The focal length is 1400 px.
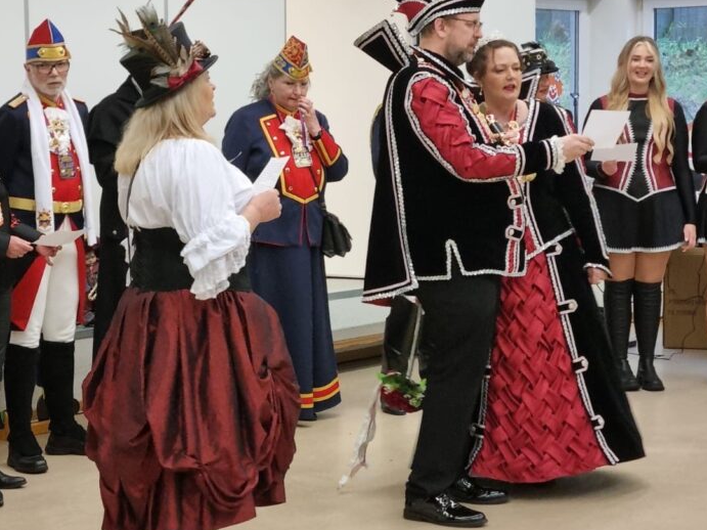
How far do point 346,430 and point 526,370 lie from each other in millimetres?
1478

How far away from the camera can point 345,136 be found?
347 inches

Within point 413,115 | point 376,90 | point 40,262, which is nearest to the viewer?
point 413,115

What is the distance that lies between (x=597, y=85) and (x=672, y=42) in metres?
0.58

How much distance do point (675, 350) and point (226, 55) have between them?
301 centimetres

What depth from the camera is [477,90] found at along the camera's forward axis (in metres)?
4.58

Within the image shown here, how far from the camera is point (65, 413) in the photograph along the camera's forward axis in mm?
5517

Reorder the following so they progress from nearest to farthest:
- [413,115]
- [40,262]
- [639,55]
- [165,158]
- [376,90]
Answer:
[165,158] → [413,115] → [40,262] → [639,55] → [376,90]

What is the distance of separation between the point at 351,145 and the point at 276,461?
5.42 metres

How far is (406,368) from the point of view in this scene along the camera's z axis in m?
4.70

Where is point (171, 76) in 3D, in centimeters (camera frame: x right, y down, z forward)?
(-45, -47, 348)

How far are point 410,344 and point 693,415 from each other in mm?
1966

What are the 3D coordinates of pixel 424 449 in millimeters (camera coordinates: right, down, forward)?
(224, 586, 4465)

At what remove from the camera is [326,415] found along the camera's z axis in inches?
247

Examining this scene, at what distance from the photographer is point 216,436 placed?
3.42 metres

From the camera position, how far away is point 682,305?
26.0 ft

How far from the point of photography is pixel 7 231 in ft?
16.0

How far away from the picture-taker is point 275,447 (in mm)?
3562

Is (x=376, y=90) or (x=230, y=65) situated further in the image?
(x=376, y=90)

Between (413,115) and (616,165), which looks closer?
(413,115)

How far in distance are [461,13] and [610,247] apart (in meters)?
2.57

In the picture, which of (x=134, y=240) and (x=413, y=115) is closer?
(x=134, y=240)

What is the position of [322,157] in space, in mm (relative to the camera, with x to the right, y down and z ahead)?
(-135, -476, 6178)
